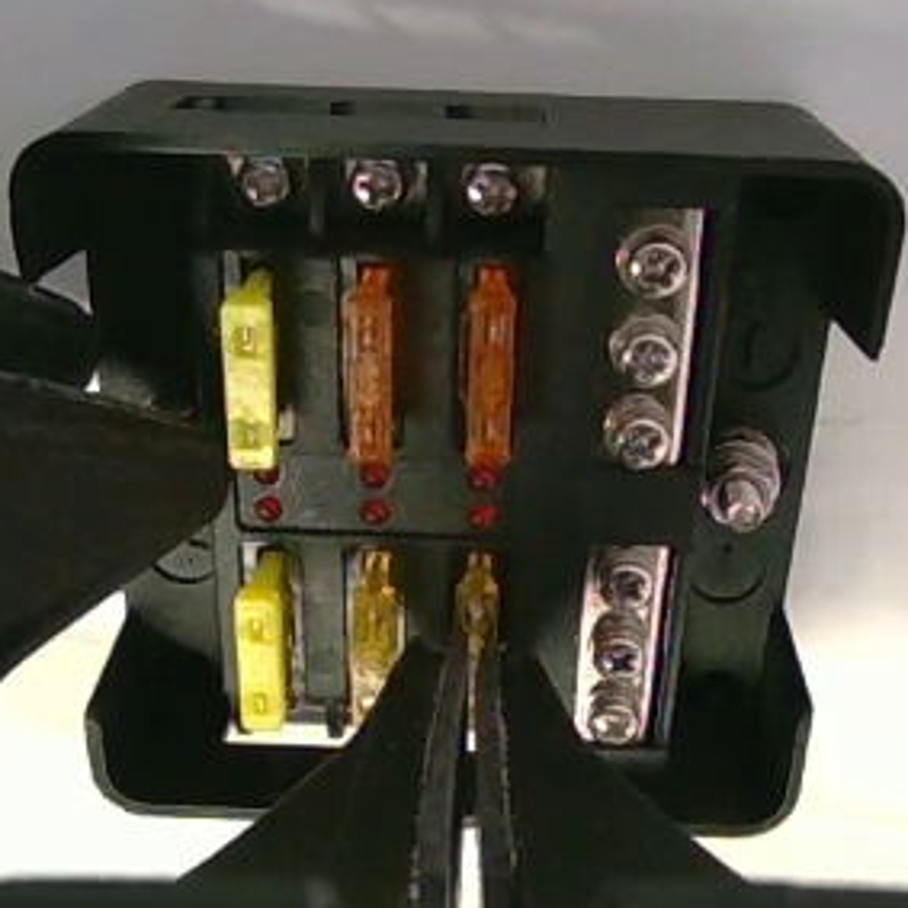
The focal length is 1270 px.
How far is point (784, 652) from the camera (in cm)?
15.8
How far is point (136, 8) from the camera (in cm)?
14.7
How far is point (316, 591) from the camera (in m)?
0.155
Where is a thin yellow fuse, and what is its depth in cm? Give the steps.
Position in the image: (245, 312)
Endpoints: (246, 281), (253, 470)
Apparent size = sqrt((253 - 246)**2 + (470 - 281)**2) = 189 px
Actual size ~ 2.1 cm
Distance = focal length * actual size / apparent size = 1270 * 2.1 / 189 = 14.1 cm
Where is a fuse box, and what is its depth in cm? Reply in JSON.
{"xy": [495, 338], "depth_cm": 13.5}
